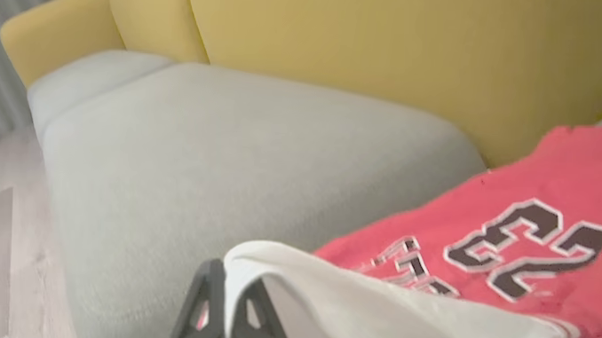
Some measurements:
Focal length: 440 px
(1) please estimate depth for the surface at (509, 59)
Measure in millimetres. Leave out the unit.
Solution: 592
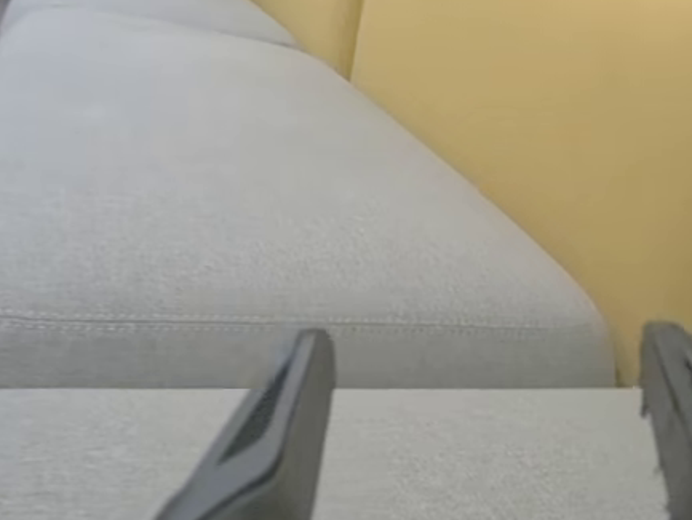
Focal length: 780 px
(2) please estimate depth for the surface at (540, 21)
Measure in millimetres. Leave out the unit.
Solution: 899
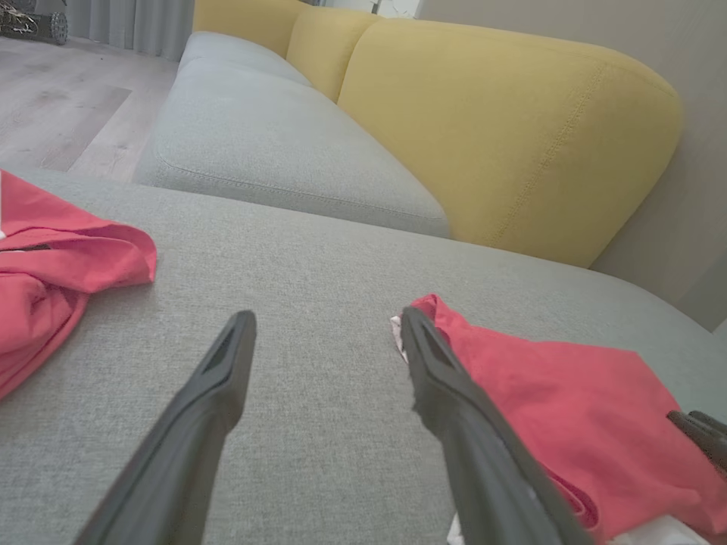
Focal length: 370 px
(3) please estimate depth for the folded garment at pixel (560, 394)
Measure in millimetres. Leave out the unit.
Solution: 217
